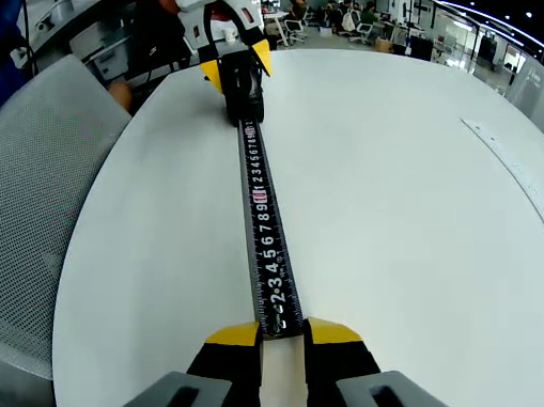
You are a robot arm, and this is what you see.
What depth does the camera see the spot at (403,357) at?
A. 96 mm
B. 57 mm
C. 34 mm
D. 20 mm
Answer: A. 96 mm
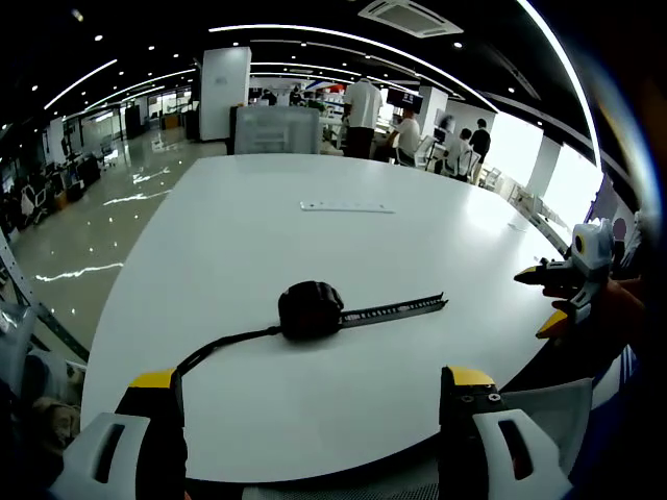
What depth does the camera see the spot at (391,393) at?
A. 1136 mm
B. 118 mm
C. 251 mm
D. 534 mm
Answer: C. 251 mm
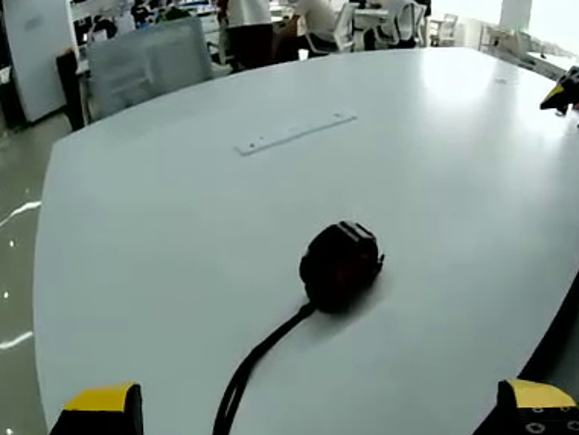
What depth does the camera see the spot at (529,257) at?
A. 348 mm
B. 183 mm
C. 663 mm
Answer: A. 348 mm
